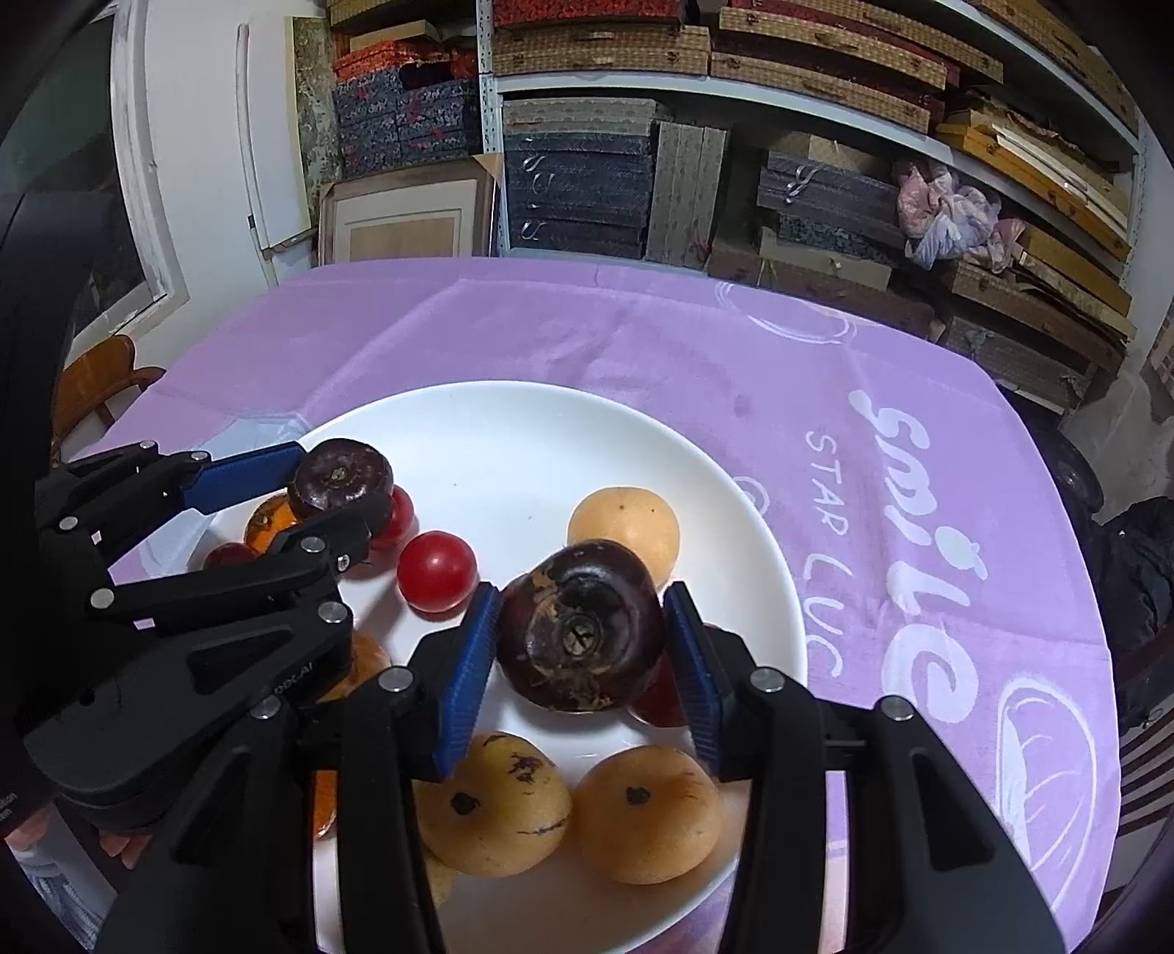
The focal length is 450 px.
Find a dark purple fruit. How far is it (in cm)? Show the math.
Pixel: (580, 624)
Endpoints: (498, 626), (663, 626)
Size in the image = 663 - 498 = 165 px
Physical size ≈ 4.1 cm
Distance = focal length × physical size / size in the image = 450 × 4.1 / 165 = 11.2 cm
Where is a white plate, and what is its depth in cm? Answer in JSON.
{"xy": [495, 461], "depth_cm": 22.5}
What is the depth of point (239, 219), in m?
0.872
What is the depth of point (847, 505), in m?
0.220
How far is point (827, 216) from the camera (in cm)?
81.0
